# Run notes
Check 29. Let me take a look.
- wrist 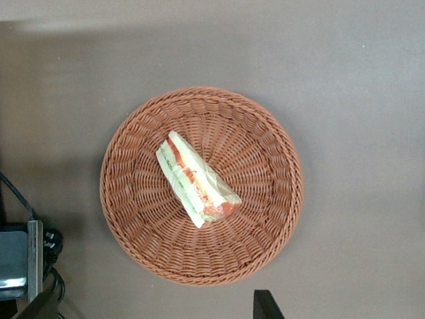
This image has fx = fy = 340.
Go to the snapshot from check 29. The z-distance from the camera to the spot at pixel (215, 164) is 525 millimetres.
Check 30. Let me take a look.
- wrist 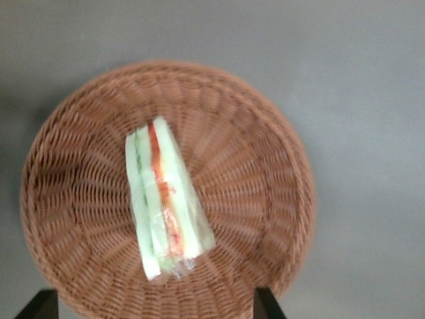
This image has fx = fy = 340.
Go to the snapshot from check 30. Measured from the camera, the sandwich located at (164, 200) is 289 millimetres away.
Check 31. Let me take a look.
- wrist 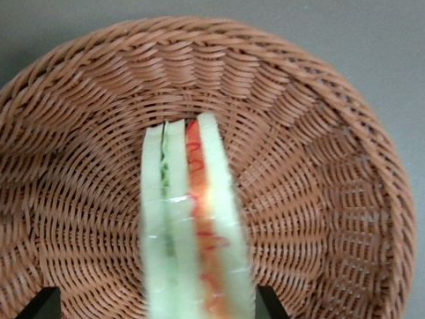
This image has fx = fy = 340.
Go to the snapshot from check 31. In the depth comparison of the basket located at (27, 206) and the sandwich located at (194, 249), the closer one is the sandwich.
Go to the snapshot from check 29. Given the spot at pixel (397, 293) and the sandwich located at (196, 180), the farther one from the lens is the spot at pixel (397, 293).
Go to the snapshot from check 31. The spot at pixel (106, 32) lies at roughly 187 millimetres from the camera.
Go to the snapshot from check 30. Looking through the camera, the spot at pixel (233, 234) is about 384 millimetres away.
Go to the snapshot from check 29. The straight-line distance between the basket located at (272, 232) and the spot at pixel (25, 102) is 438 millimetres.
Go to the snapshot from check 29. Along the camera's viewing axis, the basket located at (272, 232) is 514 millimetres out.
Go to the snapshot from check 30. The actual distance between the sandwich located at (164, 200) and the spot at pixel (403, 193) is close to 286 millimetres.
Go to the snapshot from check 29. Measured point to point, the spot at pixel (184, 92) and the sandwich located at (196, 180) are 125 millimetres apart.
